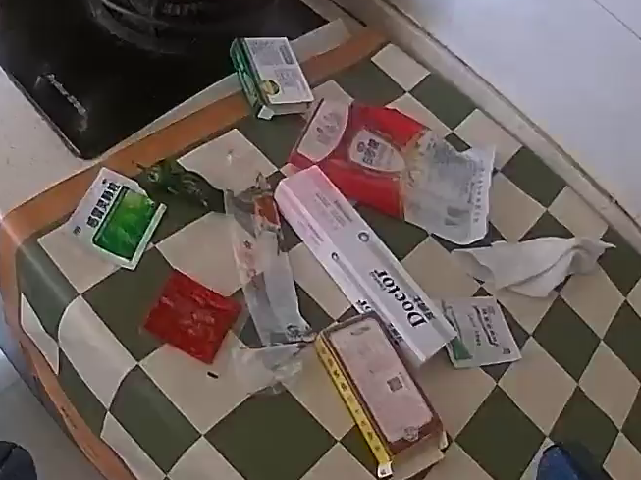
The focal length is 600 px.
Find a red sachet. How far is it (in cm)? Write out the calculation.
Position in the image: (193, 315)
Edge pixels: (155, 299), (226, 335)
Size in pixels = sqrt((226 - 155)^2 + (335 - 299)^2) = 80 px
True size ≈ 6.6 cm
Depth = focal length * true size / size in pixels = 600 * 6.6 / 80 = 49.5 cm
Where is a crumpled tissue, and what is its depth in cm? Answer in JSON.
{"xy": [537, 261], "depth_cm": 62.0}
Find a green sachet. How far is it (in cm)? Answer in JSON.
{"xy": [120, 220], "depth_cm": 51.5}
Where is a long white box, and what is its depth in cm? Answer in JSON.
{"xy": [365, 269], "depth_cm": 52.6}
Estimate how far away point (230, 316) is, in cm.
49.9
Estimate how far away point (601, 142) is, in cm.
66.2
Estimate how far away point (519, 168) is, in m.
0.705
